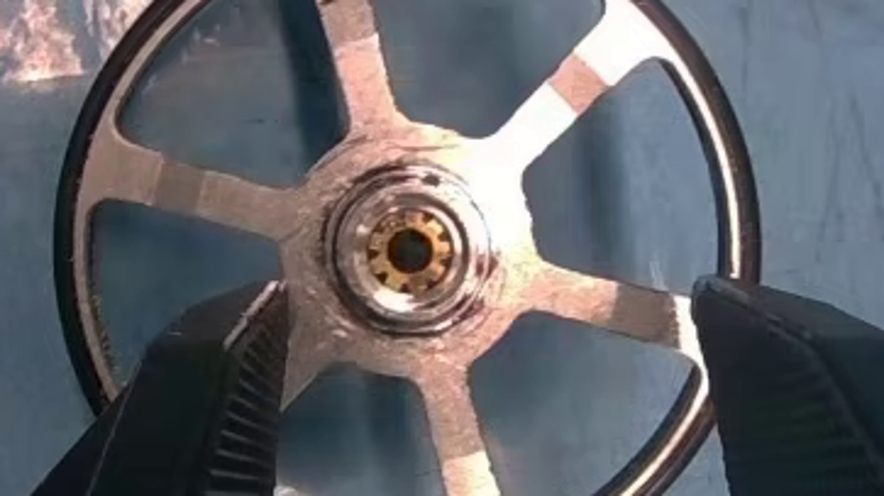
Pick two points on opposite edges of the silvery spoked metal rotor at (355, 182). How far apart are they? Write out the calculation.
Real size ≈ 8.7 cm
Edges: (157, 2), (676, 474)
Size in pixels = √((676 − 157)² + (474 − 2)²) = 702 px
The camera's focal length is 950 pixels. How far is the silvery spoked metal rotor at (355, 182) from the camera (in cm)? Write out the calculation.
Depth = focal length × real size / size in pixels = 950 × 8.7 / 702 = 11.8 cm
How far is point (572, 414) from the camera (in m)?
0.150
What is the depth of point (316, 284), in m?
0.111
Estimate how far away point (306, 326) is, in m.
0.112
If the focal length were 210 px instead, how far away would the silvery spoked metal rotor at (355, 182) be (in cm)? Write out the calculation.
Depth = focal length × real size / size in pixels = 210 × 8.7 / 702 = 2.6 cm
